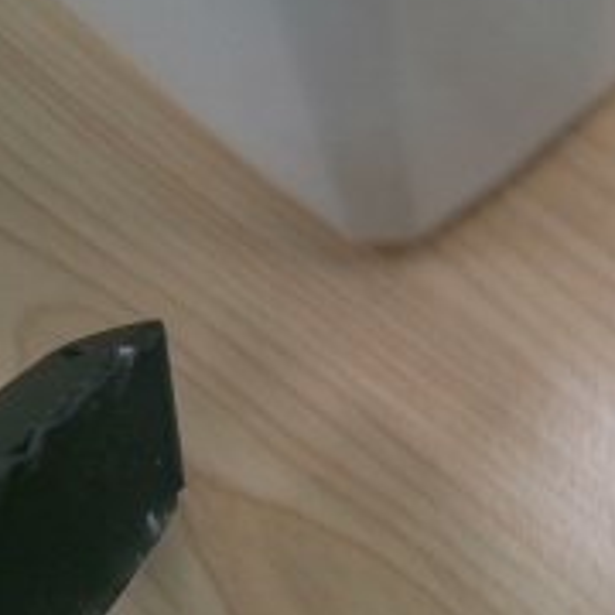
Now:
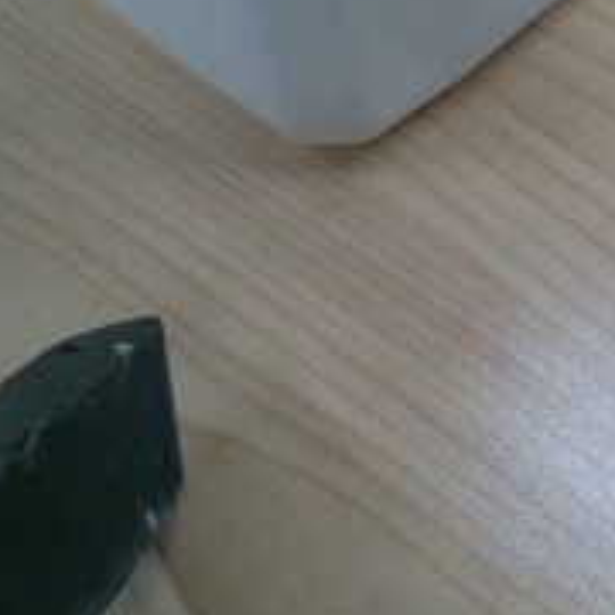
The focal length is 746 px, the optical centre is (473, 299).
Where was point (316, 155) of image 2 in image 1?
[368, 247]
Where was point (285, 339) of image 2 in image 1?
[339, 419]
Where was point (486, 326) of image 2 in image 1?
[521, 410]
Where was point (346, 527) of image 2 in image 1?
[393, 595]
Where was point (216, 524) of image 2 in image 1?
[278, 589]
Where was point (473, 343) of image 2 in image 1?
[508, 426]
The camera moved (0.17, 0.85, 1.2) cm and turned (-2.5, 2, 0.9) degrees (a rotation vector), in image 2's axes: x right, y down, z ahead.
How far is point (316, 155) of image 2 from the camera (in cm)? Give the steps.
In image 1: (368, 247)
Lens distortion: small
Corrected for the turn = (368, 247) rotated by (2.5, -2, -0.9) degrees = (340, 216)
Shift in y = 216 − 155 = 61 px
Pixels from centre = 216 − 299 = -83 px
Depth = (focal length × move down − pixels from centre × move ahead) ÷ shift = (746 × 0.85 − (-83) × 1.2) ÷ 61 = (634.1 − (-99.6)) ÷ 61 = 733.7 ÷ 61 = 12.0 cm
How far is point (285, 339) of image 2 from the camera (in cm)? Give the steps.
In image 1: (339, 419)
Lens distortion: small
Corrected for the turn = (339, 419) rotated by (2.5, -2, -0.9) degrees = (314, 389)
Shift in y = 389 − 339 = 50 px
Pixels from centre = 389 − 299 = 90 px
Depth = (focal length × move down − pixels from centre × move ahead) ÷ shift = (746 × 0.85 − 90 × 1.2) ÷ 50 = (634.1 − 108) ÷ 50 = 526.1 ÷ 50 = 10.5 cm
